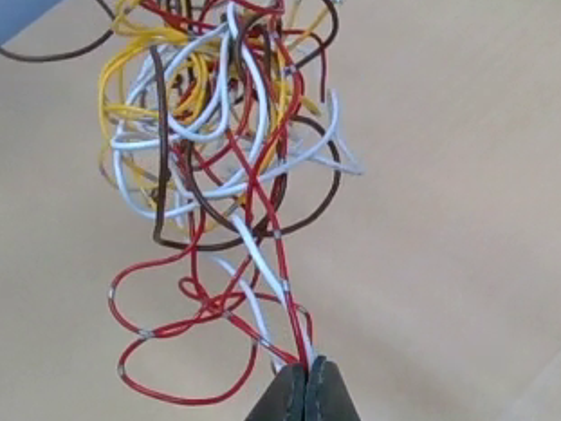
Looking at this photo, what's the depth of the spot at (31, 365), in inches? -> Roughly 15 inches from the viewpoint.
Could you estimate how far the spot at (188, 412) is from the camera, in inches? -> I'd say 13 inches.
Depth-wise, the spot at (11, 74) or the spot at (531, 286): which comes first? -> The spot at (531, 286) is nearer the lens.
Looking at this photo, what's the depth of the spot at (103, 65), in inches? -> Roughly 22 inches.
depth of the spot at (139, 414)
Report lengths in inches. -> That's 14 inches.
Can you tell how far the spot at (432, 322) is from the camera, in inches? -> Around 13 inches.
